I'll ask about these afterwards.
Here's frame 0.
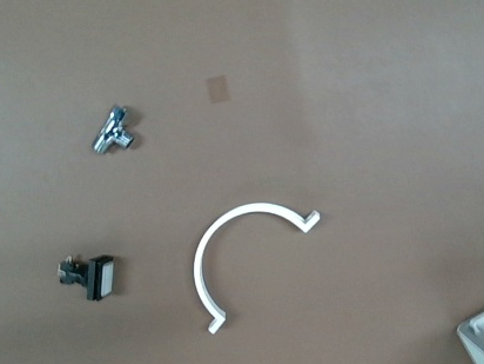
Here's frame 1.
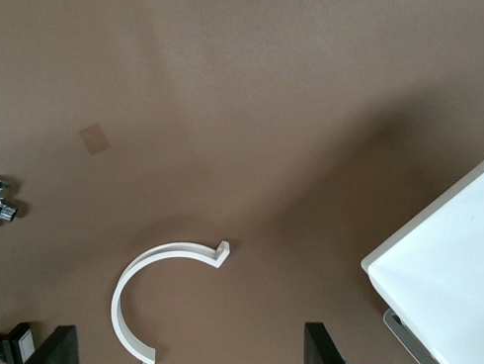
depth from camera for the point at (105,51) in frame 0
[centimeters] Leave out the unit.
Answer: 55.6
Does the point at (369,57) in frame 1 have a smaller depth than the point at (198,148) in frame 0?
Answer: yes
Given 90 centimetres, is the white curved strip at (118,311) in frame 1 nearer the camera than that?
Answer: yes
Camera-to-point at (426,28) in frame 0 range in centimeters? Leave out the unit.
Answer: 54.7
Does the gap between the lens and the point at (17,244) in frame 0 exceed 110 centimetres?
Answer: no
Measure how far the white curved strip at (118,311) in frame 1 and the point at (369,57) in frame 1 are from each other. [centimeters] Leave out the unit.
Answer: 41.0
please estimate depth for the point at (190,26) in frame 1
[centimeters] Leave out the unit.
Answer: 39.5
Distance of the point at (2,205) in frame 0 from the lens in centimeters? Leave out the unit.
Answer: 56.7
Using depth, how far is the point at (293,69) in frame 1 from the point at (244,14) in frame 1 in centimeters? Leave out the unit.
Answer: 7.8
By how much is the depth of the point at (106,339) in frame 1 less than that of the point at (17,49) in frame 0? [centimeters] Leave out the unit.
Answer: 9.4
